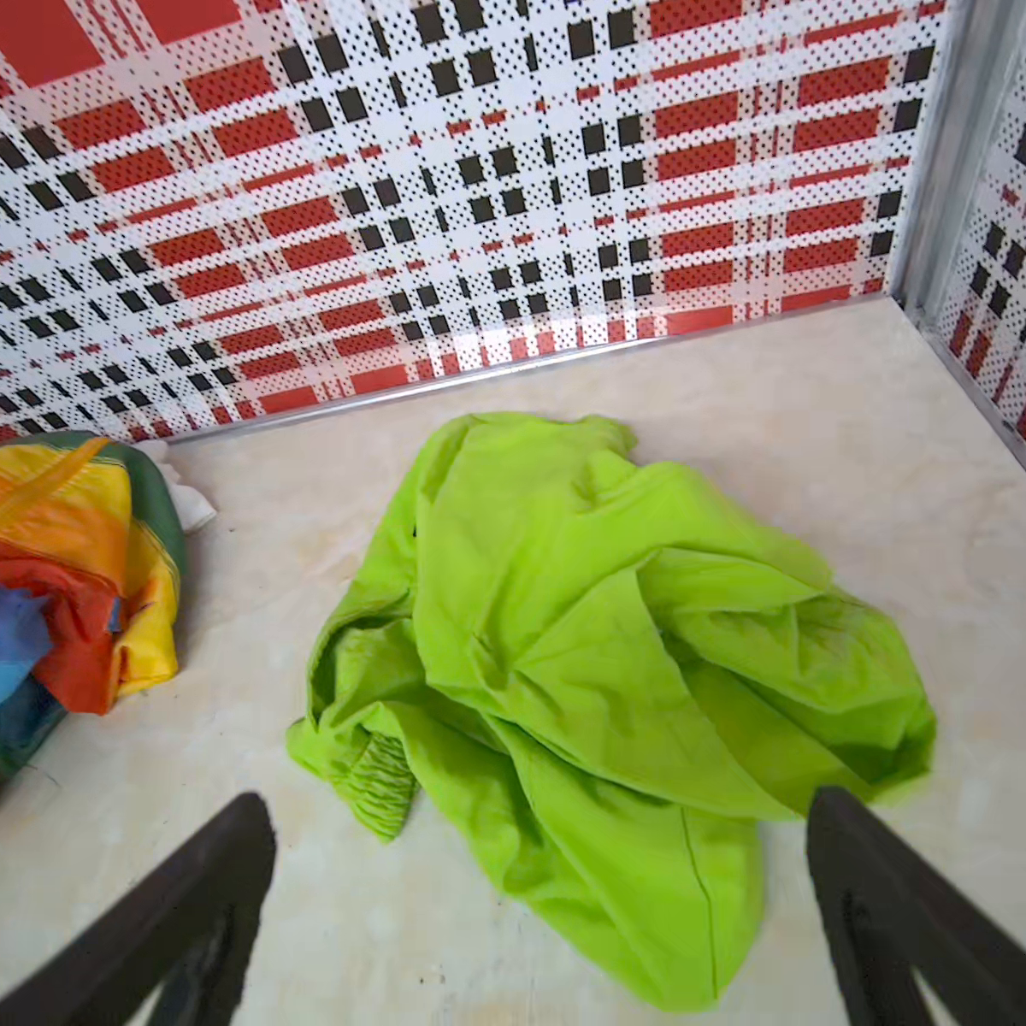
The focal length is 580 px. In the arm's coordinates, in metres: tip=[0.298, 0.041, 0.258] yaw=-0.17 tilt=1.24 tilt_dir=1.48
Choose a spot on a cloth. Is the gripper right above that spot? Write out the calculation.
Cloth: pixel (590, 657)
Going straight down, the gripper lands at: (644, 992)
Gap right in the image: about -0.006 m
Gap up in the image: about 0.115 m
Image right, in the arm's axes = (cos(yaw), sin(yaw)) = (cos(-0.17), sin(-0.17)) = (0.986, -0.169)
Image up, in the arm's axes = (-sin(yaw), cos(yaw)) = (0.169, 0.986)
Move = gap right * image right + gap up * image up = -0.006 * (0.986, -0.169) + 0.115 * (0.169, 0.986) = (0.014, 0.114) m
New position = tip + move = (0.298, 0.041) + (0.014, 0.114) = (0.312, 0.155) m
Length of the move = sqrt(0.014^2 + 0.114^2) = 0.115 m
Lined up (within 0.02 m)? 0.115 >= 0.02, so no
